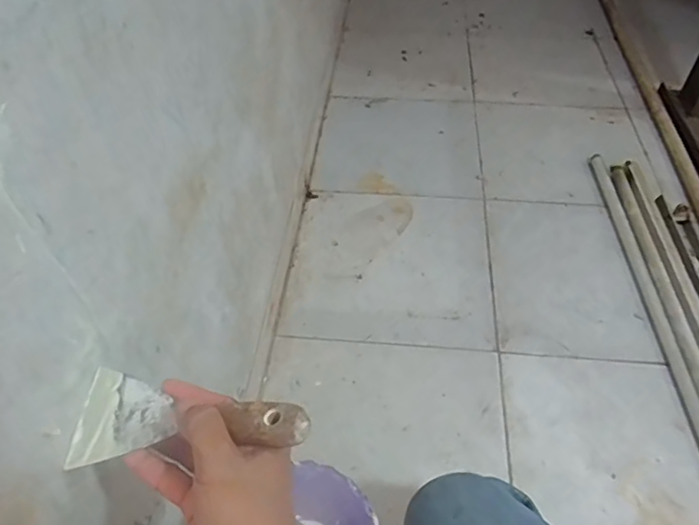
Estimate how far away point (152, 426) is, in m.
0.357
